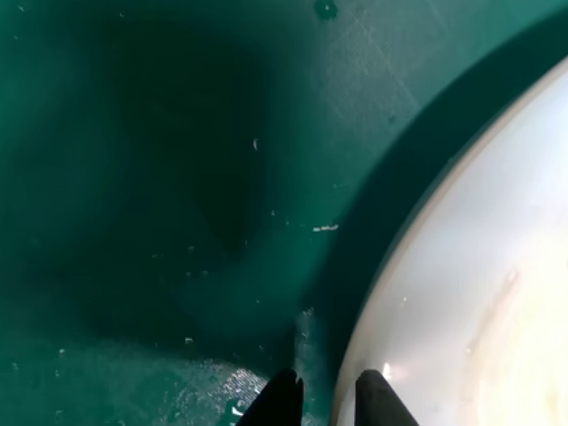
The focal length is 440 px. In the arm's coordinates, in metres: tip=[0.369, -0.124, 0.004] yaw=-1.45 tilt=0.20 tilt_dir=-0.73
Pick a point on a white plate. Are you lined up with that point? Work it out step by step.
White plate: at (559, 330)
Spot straight below the gripper: (320, 371)
Offset right in the picture ≈ 0.056 m
Offset up in the picture ≈ 0.008 m
Picture right, in the arm's axes = (cos(yaw), sin(yaw)) = (cos(-1.45), sin(-1.45)) = (0.121, -0.993)
Picture up, in the arm's axes = (-sin(yaw), cos(yaw)) = (0.993, 0.121)
Move = offset right × picture right + offset up × picture up = 0.056 × (0.121, -0.993) + 0.008 × (0.993, 0.121) = (0.015, -0.055) m
New position = tip + move = (0.369, -0.124) + (0.015, -0.055) = (0.384, -0.179) m
Distance to move = √(0.015² + (-0.055)²) = 0.057 m
Lined up (within 0.02 m)? 0.057 ≥ 0.02, so no
